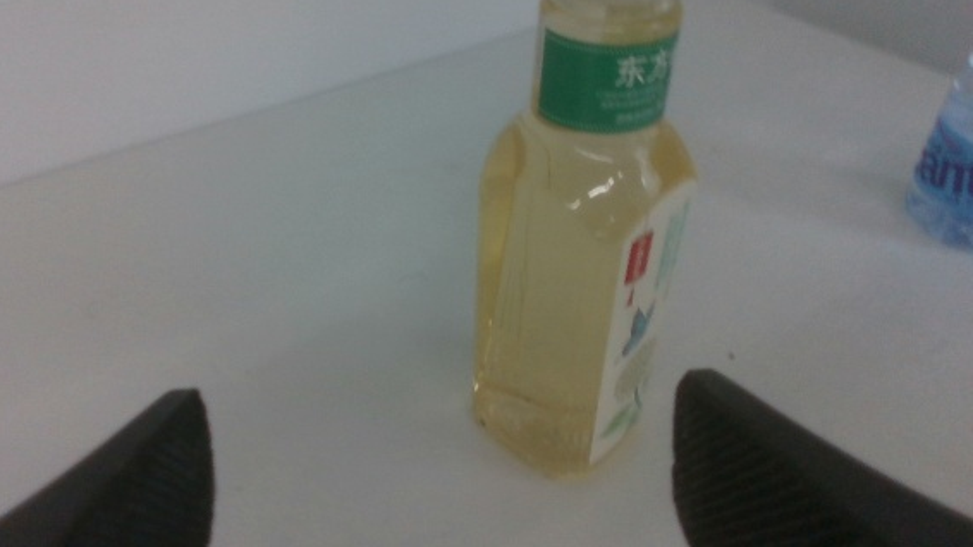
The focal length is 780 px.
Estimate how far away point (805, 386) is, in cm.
34.7
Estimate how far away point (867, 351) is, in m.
0.363
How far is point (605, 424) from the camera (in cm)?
30.0
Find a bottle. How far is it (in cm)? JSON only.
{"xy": [588, 169], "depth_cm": 23.0}
